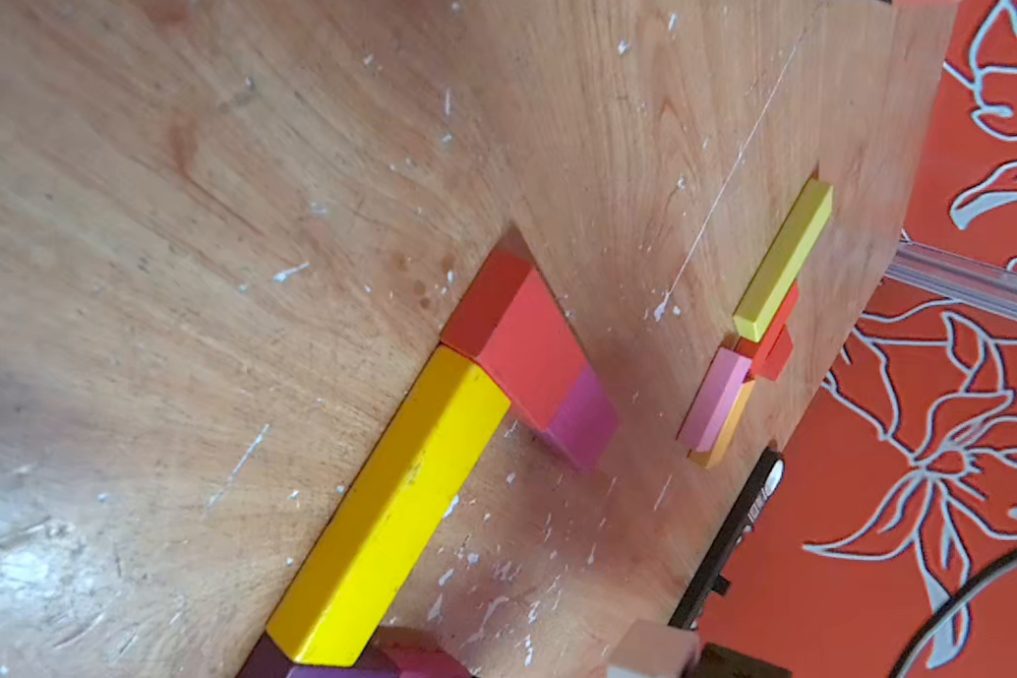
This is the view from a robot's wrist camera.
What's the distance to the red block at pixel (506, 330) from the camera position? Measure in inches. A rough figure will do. Approx. 7 inches
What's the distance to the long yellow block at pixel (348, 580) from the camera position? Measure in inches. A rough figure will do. Approx. 7 inches
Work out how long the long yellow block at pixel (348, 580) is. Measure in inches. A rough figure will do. Approx. 3 inches
